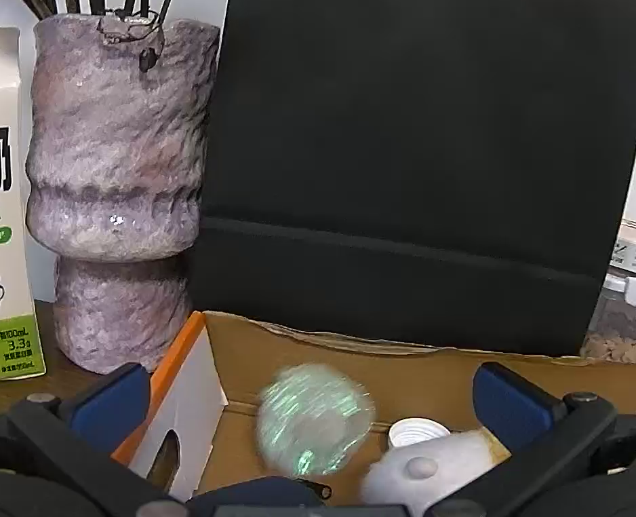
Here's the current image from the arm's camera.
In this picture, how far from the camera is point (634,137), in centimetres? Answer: 24.5 centimetres.
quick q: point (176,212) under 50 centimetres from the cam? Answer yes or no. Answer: Yes.
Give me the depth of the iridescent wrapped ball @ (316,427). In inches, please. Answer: 10.4 inches.
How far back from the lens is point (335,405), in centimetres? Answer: 27.3 centimetres.
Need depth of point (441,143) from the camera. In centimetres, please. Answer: 26.6 centimetres.
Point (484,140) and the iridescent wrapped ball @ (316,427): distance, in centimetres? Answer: 18.2 centimetres.
